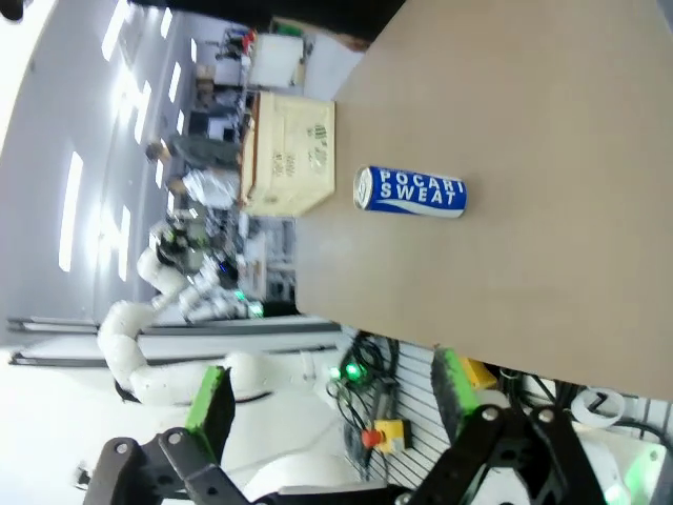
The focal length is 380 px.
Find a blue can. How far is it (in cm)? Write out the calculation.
Pixel: (382, 189)
Edge pixels: (408, 213), (412, 171)
Size in pixels = √((412 − 408)² + (213 − 171)²) = 42 px
Actual size ≈ 4.9 cm
Depth = focal length × actual size / size in pixels = 380 × 4.9 / 42 = 44.3 cm
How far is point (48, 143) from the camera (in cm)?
255.2
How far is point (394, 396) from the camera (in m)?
0.88
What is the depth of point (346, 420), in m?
1.04
